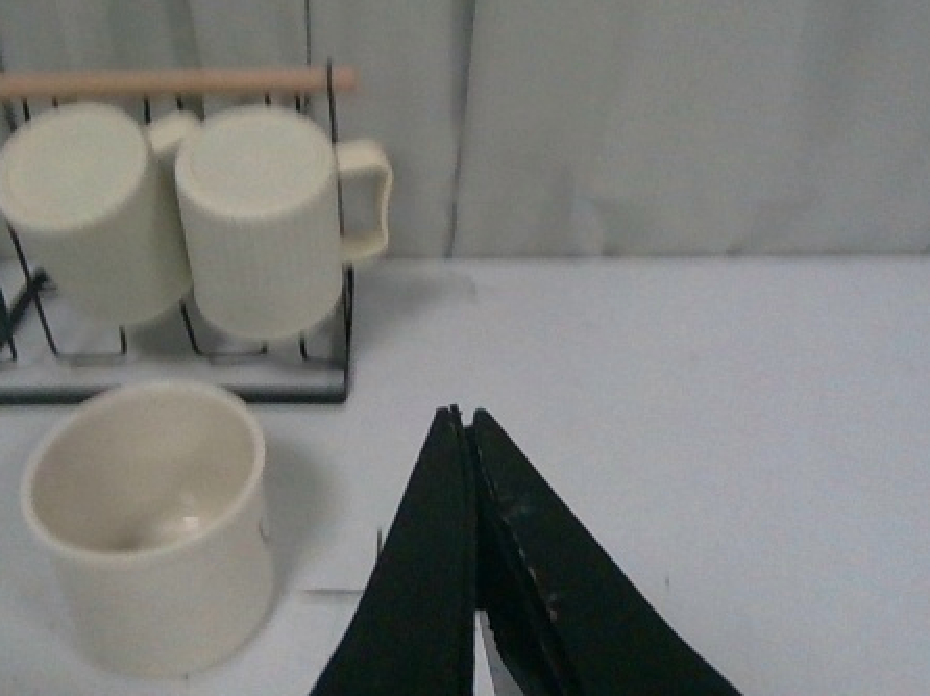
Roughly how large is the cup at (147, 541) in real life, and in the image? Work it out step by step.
Real span ≈ 11.7 cm
Endpoints: (137, 386), (156, 677)
Span in the image = √((156 − 137)² + (677 − 386)²) = 292 px
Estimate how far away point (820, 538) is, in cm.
39.0
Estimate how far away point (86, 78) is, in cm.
44.3
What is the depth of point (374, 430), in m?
0.46
